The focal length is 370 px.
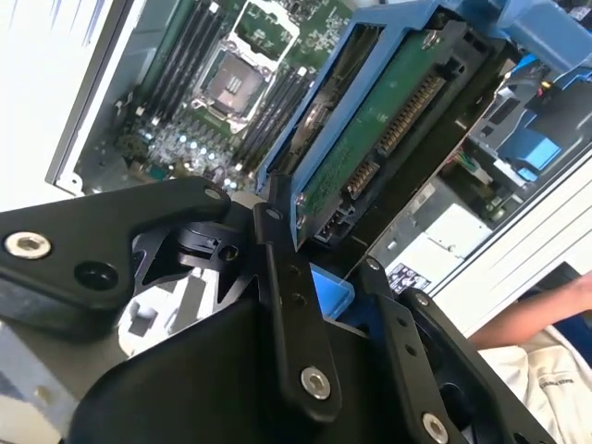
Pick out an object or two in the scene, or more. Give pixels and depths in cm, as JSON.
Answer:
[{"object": "disk", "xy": [389, 119], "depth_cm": 11.1}]

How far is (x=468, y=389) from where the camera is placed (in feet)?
0.307

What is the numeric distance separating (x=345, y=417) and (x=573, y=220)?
430mm

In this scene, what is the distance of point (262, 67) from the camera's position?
1.465 ft

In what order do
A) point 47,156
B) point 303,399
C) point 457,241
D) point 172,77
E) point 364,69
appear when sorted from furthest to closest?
point 172,77 → point 457,241 → point 47,156 → point 364,69 → point 303,399

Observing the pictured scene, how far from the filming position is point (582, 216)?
1.261 feet

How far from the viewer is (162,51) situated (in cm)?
43.6

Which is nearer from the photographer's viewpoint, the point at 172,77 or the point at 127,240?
the point at 127,240

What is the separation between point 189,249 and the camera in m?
0.104

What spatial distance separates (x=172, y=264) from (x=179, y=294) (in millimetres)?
562

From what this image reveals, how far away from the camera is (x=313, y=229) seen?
0.126 m

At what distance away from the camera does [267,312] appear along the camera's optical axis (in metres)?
0.080

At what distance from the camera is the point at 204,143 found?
491 millimetres

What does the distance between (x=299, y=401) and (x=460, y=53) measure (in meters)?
0.095

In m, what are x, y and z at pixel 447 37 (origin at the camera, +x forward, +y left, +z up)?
(0.101, -0.043, 0.051)

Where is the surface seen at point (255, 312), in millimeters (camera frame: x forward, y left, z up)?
(85, 9, -21)

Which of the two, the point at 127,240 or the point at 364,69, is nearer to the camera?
the point at 127,240
